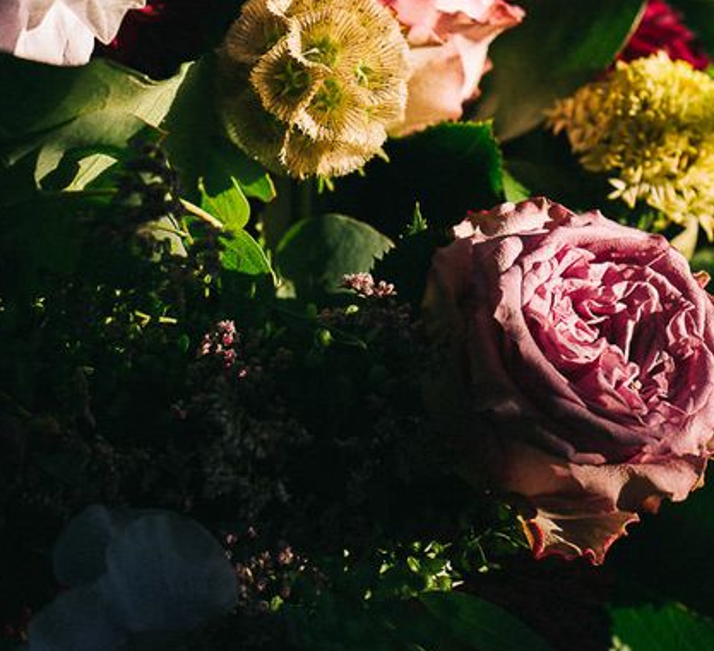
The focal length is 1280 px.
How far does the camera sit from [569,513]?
1.52ft

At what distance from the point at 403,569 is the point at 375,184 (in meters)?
0.20

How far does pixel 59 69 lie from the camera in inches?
16.6

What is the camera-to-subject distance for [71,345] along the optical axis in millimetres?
470

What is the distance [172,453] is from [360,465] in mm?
67

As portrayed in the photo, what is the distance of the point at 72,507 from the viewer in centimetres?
46

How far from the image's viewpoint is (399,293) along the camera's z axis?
50 centimetres

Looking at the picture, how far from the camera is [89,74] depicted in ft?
1.40

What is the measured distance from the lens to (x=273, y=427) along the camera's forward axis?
1.48ft

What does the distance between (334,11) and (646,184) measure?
174mm

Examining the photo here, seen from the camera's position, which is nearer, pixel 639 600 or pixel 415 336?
pixel 415 336

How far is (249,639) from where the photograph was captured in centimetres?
46

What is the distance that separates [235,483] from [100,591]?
0.18ft

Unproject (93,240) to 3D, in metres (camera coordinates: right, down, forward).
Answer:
(-0.09, -0.03, 0.44)

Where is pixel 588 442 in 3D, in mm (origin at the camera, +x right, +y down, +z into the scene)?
(80, 40, 439)

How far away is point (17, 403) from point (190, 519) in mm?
88

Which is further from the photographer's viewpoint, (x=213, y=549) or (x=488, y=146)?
(x=488, y=146)

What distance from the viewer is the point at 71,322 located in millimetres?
465

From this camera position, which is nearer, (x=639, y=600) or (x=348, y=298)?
(x=348, y=298)

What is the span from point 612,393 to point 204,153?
0.19m

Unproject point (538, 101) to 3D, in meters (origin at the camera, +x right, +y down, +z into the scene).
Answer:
(0.09, -0.11, 0.61)
